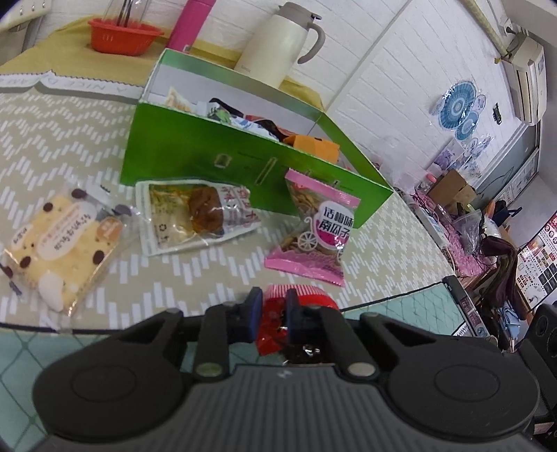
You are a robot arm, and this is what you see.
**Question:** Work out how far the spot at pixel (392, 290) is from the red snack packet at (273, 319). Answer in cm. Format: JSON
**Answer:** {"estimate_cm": 18.7}

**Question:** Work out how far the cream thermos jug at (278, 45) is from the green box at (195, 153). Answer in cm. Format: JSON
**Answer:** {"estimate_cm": 51.7}

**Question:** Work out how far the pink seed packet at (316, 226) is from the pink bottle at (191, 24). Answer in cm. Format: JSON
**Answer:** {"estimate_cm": 55.8}

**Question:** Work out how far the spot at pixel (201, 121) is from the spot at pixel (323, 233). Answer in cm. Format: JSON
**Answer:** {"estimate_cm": 12.3}

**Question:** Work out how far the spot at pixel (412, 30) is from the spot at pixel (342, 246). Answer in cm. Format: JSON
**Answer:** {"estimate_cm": 94.9}

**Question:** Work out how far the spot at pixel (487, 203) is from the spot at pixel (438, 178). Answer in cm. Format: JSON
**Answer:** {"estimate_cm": 155.9}

